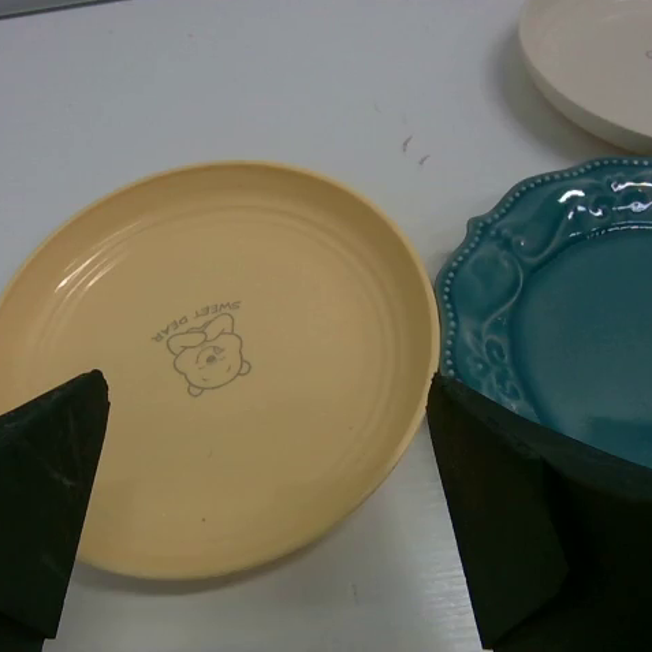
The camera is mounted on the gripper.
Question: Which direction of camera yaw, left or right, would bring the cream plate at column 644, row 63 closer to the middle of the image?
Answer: right

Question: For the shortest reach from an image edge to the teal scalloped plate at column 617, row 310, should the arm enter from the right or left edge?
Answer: right

